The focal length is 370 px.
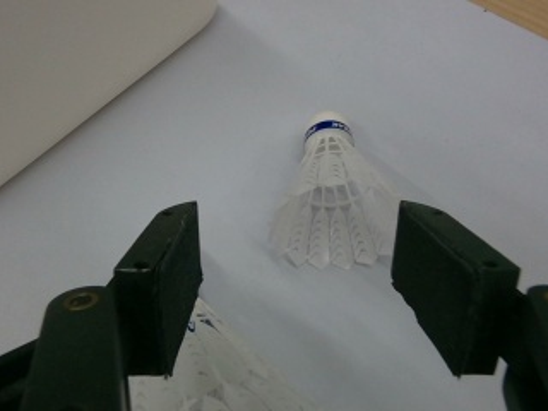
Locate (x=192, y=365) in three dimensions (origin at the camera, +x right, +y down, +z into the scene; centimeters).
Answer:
(-2.5, 5.0, 11.6)

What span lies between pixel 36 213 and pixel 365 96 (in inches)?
7.96

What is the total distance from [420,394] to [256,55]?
8.37 inches

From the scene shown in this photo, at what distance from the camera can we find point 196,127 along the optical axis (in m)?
0.223

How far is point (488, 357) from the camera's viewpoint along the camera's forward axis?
74mm

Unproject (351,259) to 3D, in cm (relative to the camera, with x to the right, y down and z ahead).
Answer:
(3.9, 2.7, 18.8)

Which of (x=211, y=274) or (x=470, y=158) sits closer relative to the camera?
(x=211, y=274)

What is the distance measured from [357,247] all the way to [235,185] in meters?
0.073

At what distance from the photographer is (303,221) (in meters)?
0.196

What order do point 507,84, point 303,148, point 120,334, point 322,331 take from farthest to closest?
point 507,84, point 303,148, point 322,331, point 120,334

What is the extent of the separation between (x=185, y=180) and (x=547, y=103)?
0.216 meters

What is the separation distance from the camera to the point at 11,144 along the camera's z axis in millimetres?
190

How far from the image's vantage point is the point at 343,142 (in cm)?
18.9

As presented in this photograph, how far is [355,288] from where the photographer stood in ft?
0.596

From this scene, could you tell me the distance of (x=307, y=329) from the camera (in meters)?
0.175

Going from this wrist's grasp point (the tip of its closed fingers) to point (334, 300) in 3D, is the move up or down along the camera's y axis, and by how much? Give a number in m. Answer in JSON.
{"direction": "down", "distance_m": 0.039}

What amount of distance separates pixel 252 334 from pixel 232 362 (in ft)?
0.149

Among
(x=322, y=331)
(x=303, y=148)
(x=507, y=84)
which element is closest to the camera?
(x=322, y=331)

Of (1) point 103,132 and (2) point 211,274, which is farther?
(1) point 103,132

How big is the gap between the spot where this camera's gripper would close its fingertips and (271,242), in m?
0.081

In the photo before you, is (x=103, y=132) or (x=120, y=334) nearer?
(x=120, y=334)

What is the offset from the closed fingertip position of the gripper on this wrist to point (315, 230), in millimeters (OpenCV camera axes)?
(15, 7, 82)

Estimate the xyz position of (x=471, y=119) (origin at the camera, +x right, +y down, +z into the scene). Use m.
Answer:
(0.116, -0.051, 0.219)

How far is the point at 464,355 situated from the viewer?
0.243ft

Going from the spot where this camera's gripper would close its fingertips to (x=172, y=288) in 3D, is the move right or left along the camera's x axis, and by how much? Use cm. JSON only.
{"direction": "left", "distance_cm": 2.8}

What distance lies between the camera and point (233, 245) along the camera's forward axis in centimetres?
19.2

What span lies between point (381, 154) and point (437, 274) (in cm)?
13.9
